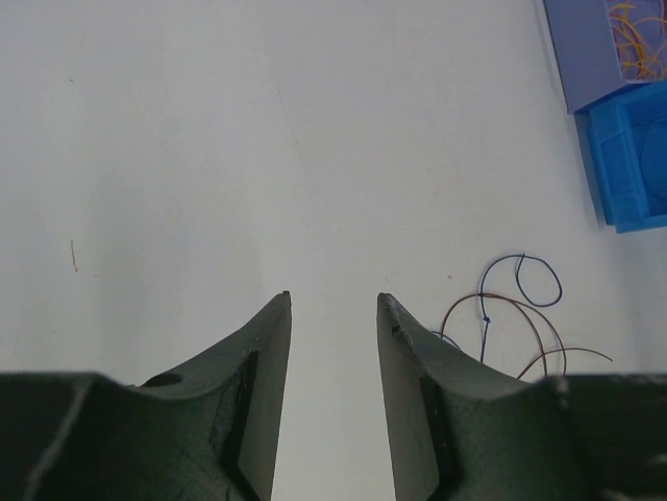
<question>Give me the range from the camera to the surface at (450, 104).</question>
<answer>17.7 inches.</answer>
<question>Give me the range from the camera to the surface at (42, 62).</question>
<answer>12.9 inches.</answer>
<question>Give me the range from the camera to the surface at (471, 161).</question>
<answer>17.6 inches.</answer>
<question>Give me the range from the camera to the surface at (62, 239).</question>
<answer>12.4 inches.</answer>
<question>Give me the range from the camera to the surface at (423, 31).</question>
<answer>17.8 inches.</answer>
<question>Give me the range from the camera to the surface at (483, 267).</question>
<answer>17.1 inches.</answer>
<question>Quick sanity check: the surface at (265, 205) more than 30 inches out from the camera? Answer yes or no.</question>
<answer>No.</answer>
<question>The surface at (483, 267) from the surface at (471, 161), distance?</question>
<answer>4.6 inches.</answer>
